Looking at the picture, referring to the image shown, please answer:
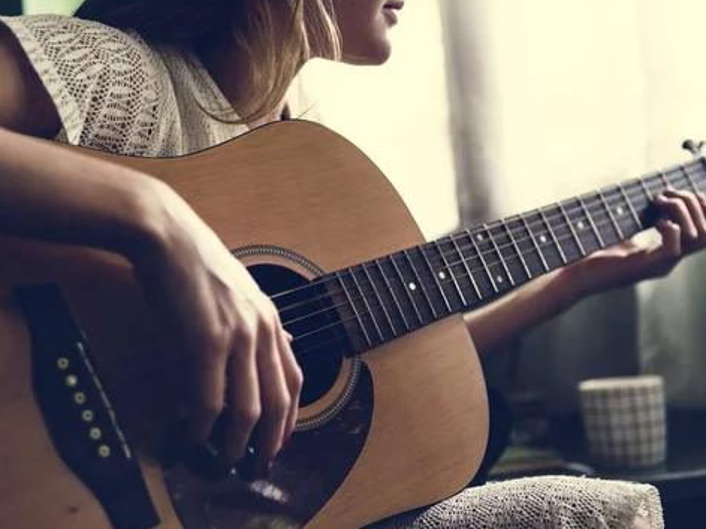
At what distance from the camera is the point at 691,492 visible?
1.23 m

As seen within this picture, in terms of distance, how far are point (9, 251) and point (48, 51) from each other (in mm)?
240

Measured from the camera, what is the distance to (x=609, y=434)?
4.56 ft

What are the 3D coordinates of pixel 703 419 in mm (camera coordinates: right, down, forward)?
(598, 264, 1524)

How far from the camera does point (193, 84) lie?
0.97m

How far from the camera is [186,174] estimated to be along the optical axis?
2.49ft

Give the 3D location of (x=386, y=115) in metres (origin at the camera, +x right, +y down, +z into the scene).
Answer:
(0.07, -0.30, 1.79)

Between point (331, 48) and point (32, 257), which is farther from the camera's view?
point (331, 48)

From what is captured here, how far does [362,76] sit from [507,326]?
0.76 m

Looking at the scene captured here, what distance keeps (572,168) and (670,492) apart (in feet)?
2.01

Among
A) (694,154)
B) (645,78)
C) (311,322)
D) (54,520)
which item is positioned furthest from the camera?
(645,78)

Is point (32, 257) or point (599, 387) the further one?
point (599, 387)

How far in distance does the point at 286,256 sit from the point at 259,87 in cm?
30

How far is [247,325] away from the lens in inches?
24.5

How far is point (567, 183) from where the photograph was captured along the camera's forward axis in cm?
161

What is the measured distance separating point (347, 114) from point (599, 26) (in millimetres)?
522

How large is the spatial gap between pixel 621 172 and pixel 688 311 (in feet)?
0.86

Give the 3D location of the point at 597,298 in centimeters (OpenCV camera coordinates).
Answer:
(44, 6, 160)

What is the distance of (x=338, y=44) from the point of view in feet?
3.53

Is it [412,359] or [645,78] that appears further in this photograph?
[645,78]

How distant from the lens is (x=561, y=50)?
1.59m

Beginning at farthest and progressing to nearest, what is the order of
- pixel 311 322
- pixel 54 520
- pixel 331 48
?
pixel 331 48 → pixel 311 322 → pixel 54 520

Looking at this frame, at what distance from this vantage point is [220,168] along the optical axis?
2.57 feet
